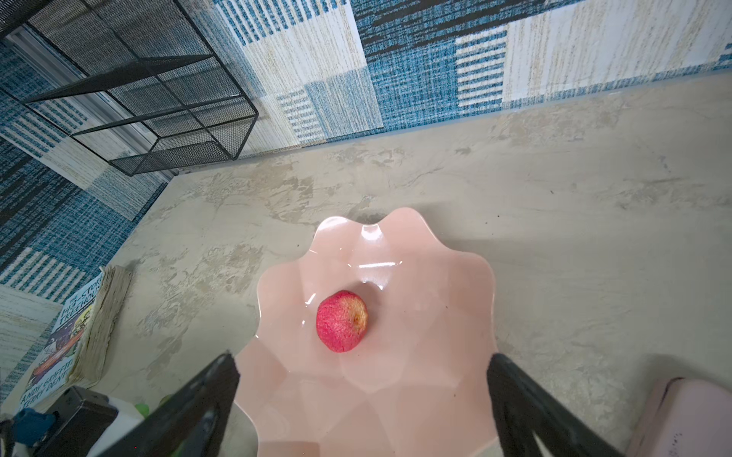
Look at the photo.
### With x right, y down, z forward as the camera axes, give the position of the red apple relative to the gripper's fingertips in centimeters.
(-1.9, 3.5, 15.4)

